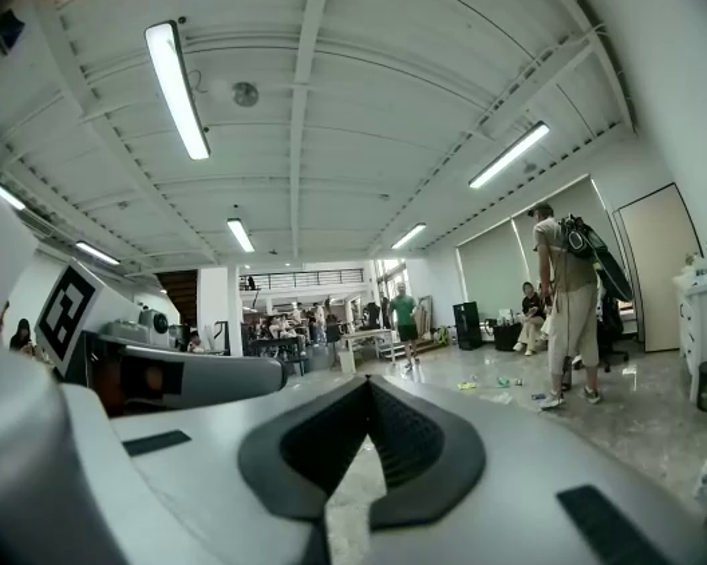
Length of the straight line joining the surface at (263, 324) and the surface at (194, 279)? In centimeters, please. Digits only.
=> 251.1
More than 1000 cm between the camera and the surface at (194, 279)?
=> nope
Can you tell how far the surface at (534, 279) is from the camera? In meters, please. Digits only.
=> 3.053
